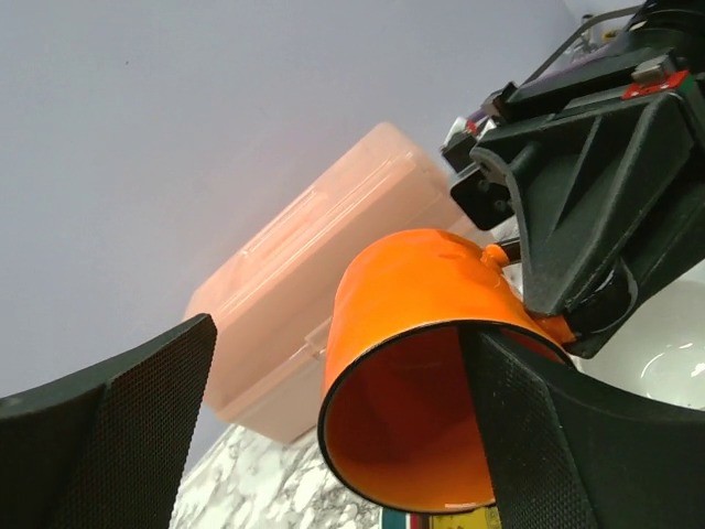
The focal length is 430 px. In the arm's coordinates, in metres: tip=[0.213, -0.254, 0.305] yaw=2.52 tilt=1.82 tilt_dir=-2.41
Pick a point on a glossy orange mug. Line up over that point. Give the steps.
Glossy orange mug: at (400, 440)
Going straight down, the gripper lands at: (433, 412)
Offset right in the picture ≈ -0.014 m
Offset up in the picture ≈ -0.008 m
Picture right, in the arm's axes = (cos(yaw), sin(yaw)) = (cos(2.52), sin(2.52)) = (-0.813, 0.582)
Picture up, in the arm's axes = (-sin(yaw), cos(yaw)) = (-0.582, -0.813)
Move = offset right × picture right + offset up × picture up = -0.014 × (-0.813, 0.582) + (-0.008) × (-0.582, -0.813) = (0.016, -0.002) m
New position = tip + move = (0.213, -0.254) + (0.016, -0.002) = (0.229, -0.256) m
Distance to move = √(0.016² + (-0.002)²) = 0.016 m
Lined up before the move (within 0.02 m)? 0.016 < 0.02, so yes
